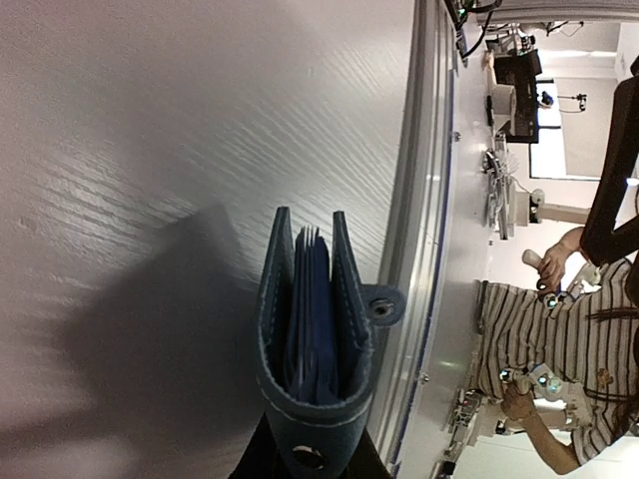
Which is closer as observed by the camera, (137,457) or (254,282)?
(137,457)

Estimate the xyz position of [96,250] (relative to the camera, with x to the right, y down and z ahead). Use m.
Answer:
(-0.056, 0.004, 0.077)

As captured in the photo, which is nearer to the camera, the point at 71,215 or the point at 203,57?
the point at 71,215

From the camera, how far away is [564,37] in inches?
117.67

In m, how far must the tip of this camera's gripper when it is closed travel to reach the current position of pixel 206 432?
0.05

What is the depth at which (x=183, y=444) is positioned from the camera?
99mm

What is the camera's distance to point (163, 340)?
9.5 cm

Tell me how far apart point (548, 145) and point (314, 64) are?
17.741 feet

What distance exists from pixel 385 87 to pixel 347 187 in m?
0.09

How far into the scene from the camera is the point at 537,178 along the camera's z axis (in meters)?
4.20

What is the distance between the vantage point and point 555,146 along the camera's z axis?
4013 mm

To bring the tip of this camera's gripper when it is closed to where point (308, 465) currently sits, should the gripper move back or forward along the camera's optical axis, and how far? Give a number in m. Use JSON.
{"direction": "back", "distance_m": 0.039}

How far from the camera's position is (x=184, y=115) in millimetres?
96

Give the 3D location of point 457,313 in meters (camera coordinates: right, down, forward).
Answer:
(0.196, 0.106, 0.416)

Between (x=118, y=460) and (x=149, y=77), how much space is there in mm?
117

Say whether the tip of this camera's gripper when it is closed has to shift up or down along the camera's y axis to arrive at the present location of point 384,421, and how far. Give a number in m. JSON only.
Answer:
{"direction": "down", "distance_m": 0.088}

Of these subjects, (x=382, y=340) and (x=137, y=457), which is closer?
(x=137, y=457)

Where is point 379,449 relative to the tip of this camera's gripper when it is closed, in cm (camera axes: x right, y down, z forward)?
(5.5, 11.6, 13.3)

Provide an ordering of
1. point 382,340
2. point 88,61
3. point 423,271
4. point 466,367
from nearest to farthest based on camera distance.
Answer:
point 88,61 → point 382,340 → point 423,271 → point 466,367

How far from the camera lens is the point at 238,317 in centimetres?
12.1

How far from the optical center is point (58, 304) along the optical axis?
68mm

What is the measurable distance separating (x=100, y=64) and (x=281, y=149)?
0.254 ft

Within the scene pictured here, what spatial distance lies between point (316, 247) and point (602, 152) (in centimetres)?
554.6

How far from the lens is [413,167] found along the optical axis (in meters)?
0.26

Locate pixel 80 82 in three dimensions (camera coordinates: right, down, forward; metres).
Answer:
(-0.059, -0.039, 0.068)

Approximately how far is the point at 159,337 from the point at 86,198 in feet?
0.15

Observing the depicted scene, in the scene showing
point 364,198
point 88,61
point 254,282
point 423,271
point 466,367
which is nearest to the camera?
point 88,61
